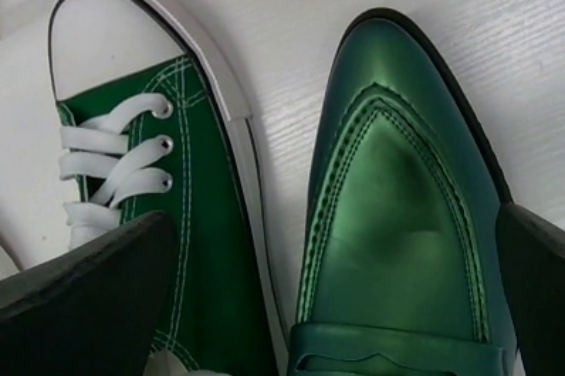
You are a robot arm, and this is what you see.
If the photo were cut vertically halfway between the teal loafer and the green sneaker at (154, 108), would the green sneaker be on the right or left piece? left
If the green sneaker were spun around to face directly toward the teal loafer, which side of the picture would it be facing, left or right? right
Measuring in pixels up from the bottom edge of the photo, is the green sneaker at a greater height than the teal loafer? yes
